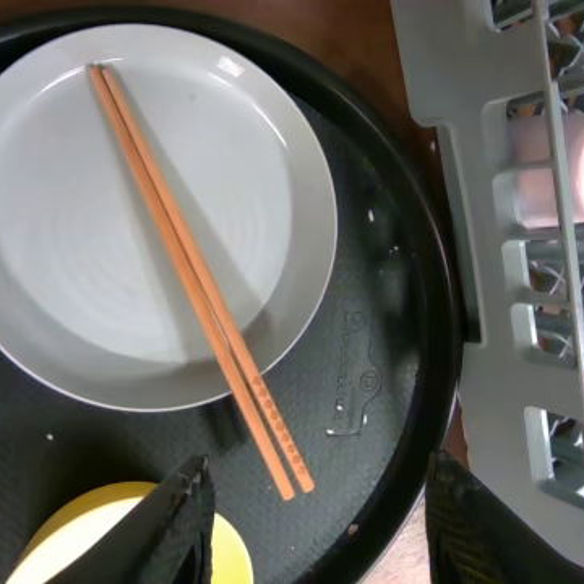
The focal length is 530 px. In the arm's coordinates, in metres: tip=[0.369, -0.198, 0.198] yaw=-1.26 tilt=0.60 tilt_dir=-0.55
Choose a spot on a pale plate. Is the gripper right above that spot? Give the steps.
Pale plate: at (57, 258)
Spot straight below the gripper: (142, 329)
Offset right in the image ≈ -0.040 m
Offset up in the image ≈ 0.036 m
Image right, in the arm's axes = (cos(yaw), sin(yaw)) = (cos(-1.26), sin(-1.26)) = (0.306, -0.952)
Image up, in the arm's axes = (-sin(yaw), cos(yaw)) = (0.952, 0.306)
Move = offset right × image right + offset up × image up = -0.040 × (0.306, -0.952) + 0.036 × (0.952, 0.306) = (0.022, 0.049) m
Target = tip + move = (0.369, -0.198) + (0.022, 0.049) = (0.391, -0.149) m
Length of the move = √(0.022² + 0.049²) = 0.054 m
Lined up (within 0.02 m)? 0.054 ≥ 0.02, so no
